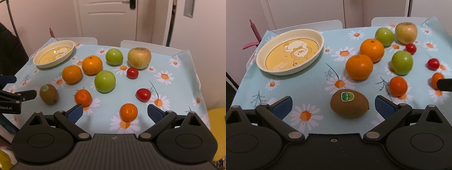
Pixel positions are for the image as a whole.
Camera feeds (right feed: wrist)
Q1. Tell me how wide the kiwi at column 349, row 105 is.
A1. 1.9 in

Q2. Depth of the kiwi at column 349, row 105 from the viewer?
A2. 8.0 in

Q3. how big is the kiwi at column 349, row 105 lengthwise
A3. 2.7 in

